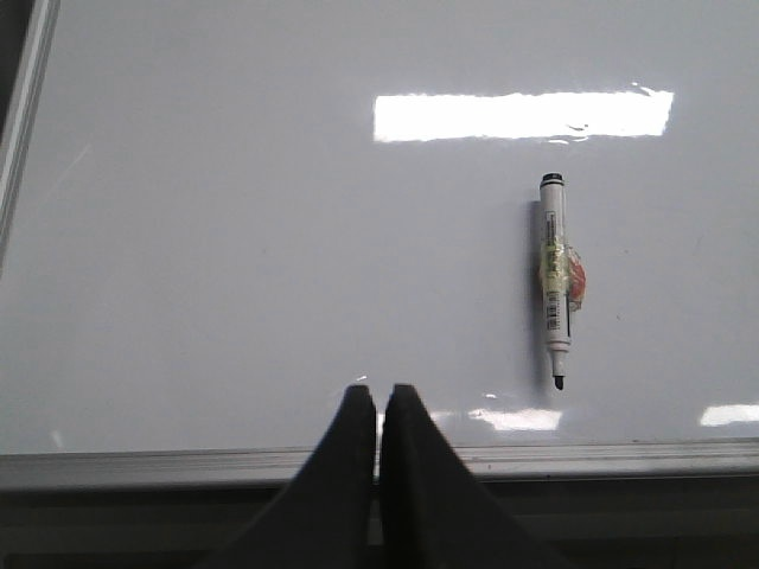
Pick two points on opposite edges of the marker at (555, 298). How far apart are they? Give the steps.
Actual size ≈ 13.5 cm
Edges: (553, 173), (557, 386)
Apparent size = √((557 - 553)² + (386 - 173)²) = 213 px
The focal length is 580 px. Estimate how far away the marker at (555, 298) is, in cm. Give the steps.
Distance = focal length × actual size / apparent size = 580 × 13.5 / 213 = 36.8 cm
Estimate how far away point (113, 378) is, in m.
0.336
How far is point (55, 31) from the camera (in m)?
0.419
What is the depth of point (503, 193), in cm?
39.5
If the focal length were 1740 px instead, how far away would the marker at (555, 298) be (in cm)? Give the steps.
Distance = focal length × actual size / apparent size = 1740 × 13.5 / 213 = 110.3 cm
